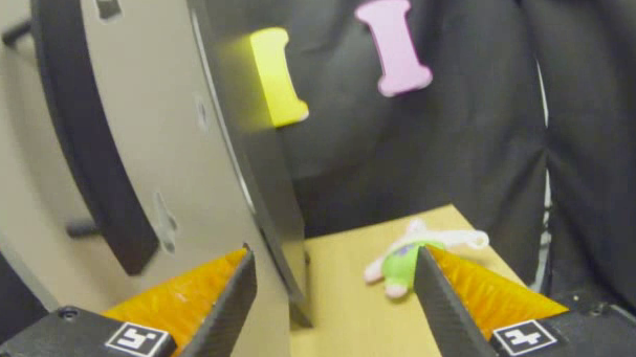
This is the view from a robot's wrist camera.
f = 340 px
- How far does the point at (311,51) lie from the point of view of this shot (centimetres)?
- About 87.4cm from the camera.
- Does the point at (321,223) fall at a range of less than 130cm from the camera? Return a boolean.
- True
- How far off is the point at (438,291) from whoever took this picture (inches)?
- 4.6in from the camera.
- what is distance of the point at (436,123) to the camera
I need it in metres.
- Its depth is about 0.874m.
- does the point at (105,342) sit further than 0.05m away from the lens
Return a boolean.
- True
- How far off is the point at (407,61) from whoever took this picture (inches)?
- It's 33.1in away.
